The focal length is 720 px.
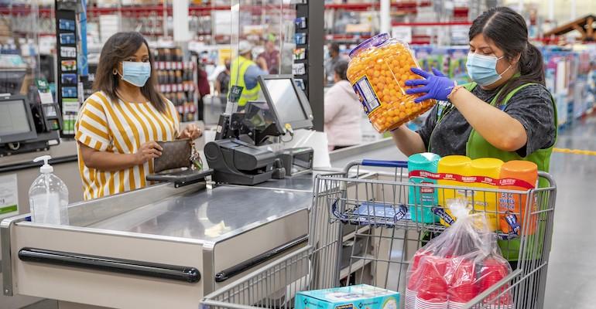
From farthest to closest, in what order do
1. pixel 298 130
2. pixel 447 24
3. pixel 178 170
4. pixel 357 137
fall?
pixel 447 24, pixel 357 137, pixel 298 130, pixel 178 170

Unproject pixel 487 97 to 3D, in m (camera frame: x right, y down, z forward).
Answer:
(0.62, -0.18, 2.33)

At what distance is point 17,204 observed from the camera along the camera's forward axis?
4672 mm

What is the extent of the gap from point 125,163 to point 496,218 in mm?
1891

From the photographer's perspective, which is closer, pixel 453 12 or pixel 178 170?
pixel 178 170

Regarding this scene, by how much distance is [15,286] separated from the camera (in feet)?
8.39

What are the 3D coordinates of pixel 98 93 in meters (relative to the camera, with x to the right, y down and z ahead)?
(-0.92, -0.28, 3.31)

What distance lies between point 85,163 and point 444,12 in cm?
1067

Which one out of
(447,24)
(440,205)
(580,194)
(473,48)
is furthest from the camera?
(447,24)

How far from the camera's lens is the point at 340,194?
213 centimetres

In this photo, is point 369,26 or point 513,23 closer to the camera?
point 513,23

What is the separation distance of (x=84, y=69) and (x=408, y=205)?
4495mm

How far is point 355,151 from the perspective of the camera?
4.94 metres

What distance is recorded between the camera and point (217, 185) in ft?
11.2

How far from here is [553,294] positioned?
15.8 feet

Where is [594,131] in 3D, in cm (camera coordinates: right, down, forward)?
(637, -49, 1536)

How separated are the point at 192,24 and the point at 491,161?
53.3 ft

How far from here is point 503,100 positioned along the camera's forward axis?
222 cm

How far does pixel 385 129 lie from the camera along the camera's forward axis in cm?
212

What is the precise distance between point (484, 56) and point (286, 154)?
1582 millimetres

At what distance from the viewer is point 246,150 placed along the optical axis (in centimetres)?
336

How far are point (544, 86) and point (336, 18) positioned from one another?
548 inches

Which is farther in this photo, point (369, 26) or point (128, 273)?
point (369, 26)
